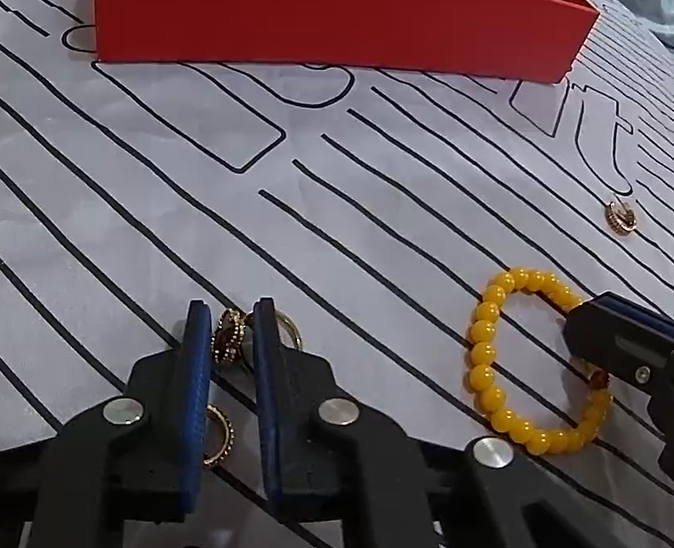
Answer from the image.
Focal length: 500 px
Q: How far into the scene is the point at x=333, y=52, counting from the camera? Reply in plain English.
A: In camera coordinates, the point at x=333, y=52 has a depth of 19.1 cm.
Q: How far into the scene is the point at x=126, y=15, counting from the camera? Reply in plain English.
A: In camera coordinates, the point at x=126, y=15 has a depth of 14.6 cm.
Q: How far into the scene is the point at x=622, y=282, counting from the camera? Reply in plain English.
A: In camera coordinates, the point at x=622, y=282 has a depth of 19.0 cm.
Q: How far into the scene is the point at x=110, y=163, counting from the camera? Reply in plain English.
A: In camera coordinates, the point at x=110, y=163 has a depth of 14.3 cm.
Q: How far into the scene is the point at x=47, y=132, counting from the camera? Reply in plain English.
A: In camera coordinates, the point at x=47, y=132 has a depth of 14.0 cm.
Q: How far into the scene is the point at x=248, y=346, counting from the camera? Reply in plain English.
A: In camera coordinates, the point at x=248, y=346 has a depth of 12.9 cm.
